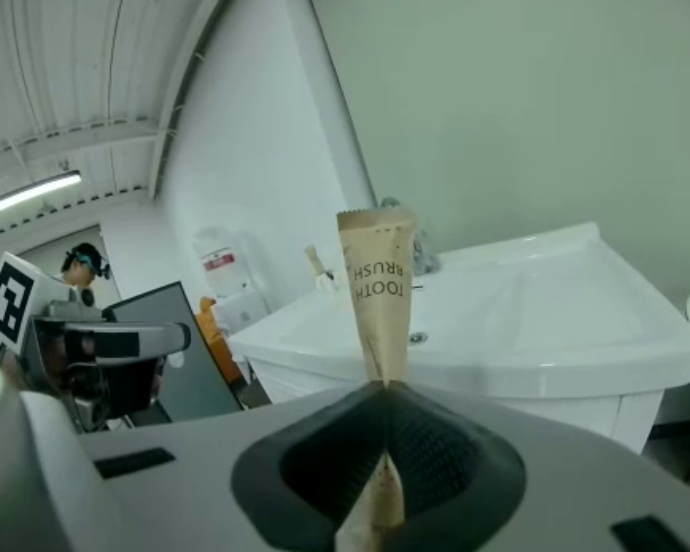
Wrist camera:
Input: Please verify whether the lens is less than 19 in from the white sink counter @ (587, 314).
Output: Yes
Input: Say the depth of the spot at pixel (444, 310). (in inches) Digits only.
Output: 25.5
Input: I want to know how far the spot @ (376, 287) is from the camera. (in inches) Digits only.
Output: 4.9
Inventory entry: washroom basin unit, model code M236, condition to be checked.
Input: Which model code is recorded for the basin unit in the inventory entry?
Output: The recorded model code is M236.
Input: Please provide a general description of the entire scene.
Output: A gripper holds a tan paper packet printed with the words "TOOTH BRUSH" in front of a white washbasin. Another mechanical device bearing a black-and-white marker is visible on the left, with a person wearing something on the head behind it. The room has pale walls, a ribbed white ceiling and a bright strip light.
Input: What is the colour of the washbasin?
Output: White
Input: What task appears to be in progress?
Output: Handling a packaged toothbrush at a sink
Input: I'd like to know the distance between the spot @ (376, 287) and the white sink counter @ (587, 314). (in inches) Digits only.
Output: 13.2
